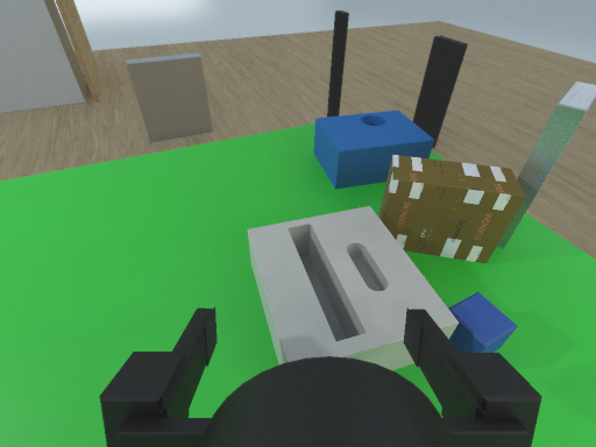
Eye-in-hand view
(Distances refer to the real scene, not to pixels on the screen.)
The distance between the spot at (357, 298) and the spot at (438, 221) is 4.1 in.
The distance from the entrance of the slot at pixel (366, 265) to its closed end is 0.6 in.
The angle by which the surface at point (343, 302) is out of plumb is 1°.
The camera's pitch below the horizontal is 41°.
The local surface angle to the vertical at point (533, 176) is 0°.
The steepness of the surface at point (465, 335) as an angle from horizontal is 89°.
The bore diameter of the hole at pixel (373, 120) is 1.1 in.
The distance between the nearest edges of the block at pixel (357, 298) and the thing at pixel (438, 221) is 0.3 in.
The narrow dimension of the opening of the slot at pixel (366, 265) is 0.6 in.
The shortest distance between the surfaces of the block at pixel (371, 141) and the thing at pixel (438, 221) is 2.3 in.
